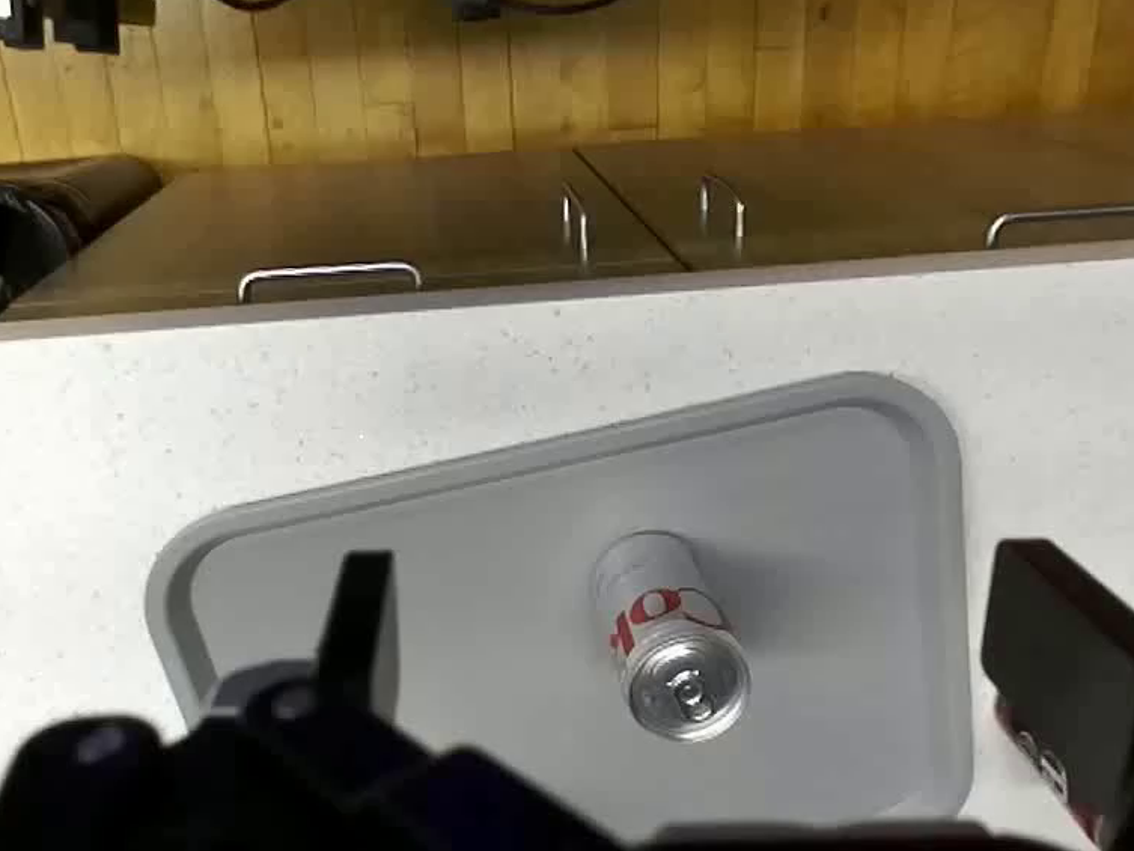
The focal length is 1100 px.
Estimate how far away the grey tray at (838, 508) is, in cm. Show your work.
Actual size ≈ 42.0 cm
Opposite edges: (155, 645), (965, 591)
Size in the image = √((965 − 155)² + (645 − 591)²) = 812 px
Depth = focal length × actual size / size in the image = 1100 × 42.0 / 812 = 56.9 cm
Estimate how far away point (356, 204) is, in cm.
99.2
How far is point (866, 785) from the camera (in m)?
0.641
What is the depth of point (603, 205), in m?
0.897
